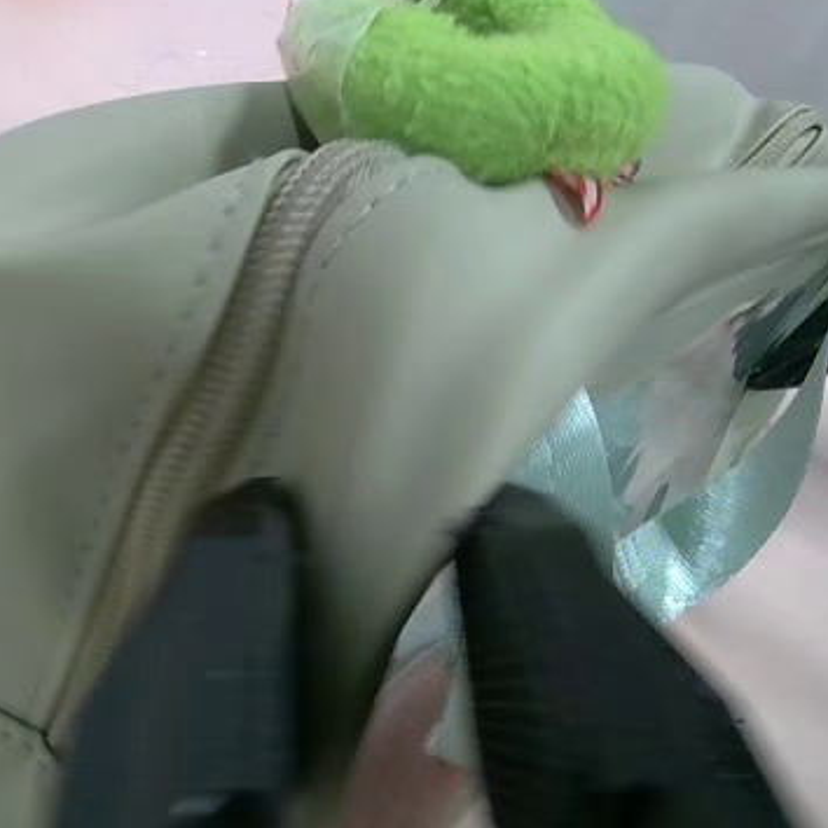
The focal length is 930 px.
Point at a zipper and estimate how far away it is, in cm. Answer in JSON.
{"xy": [183, 468], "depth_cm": 10.6}
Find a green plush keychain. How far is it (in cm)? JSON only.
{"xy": [438, 36], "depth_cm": 11.2}
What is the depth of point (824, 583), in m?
0.355
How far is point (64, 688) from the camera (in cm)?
11.6
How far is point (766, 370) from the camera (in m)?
0.194
